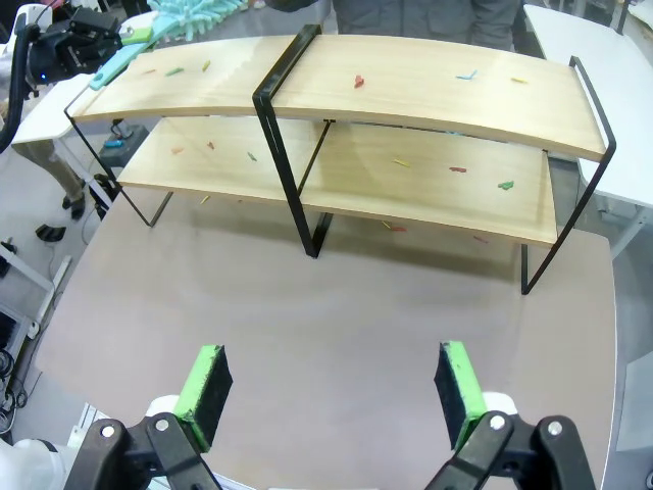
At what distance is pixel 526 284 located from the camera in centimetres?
59.9

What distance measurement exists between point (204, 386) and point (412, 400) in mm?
497

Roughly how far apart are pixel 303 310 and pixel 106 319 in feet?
1.455

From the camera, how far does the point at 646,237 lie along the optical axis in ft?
4.406

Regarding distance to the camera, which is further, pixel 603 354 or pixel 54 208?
pixel 54 208

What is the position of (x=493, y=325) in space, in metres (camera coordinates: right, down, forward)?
(0.285, 0.127, 0.579)

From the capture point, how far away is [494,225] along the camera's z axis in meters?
0.492

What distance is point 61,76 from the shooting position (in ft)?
1.132

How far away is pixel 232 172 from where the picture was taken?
62.7 cm

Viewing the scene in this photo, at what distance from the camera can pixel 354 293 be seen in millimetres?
650

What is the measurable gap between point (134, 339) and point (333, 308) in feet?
1.344

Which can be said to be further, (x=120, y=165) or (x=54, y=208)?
(x=54, y=208)

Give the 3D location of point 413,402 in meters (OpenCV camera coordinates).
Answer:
(0.137, 0.240, 0.538)

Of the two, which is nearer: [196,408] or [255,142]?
[196,408]

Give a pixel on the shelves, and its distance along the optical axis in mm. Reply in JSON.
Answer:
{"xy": [408, 92], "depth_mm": 391}

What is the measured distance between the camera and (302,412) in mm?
555

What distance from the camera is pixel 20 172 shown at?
8.941ft

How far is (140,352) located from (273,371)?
283 millimetres
